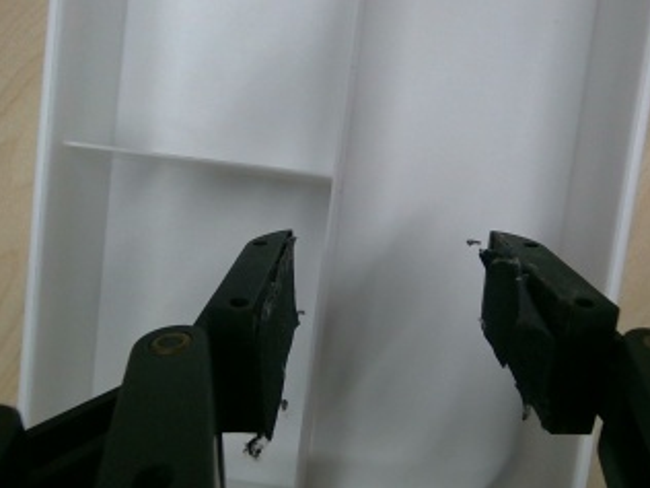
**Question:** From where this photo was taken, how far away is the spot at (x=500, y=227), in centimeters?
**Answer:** It's roughly 14.7 cm from the lens.

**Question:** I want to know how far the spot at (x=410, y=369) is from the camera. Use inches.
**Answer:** I'd say 6.0 in.

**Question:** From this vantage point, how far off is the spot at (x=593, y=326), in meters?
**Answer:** The depth is 0.069 m.

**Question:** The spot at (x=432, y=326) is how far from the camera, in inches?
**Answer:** About 5.9 in.

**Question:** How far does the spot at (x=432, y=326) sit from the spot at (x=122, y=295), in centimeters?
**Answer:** The distance is about 10.7 cm.

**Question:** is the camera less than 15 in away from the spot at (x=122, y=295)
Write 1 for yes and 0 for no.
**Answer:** 1

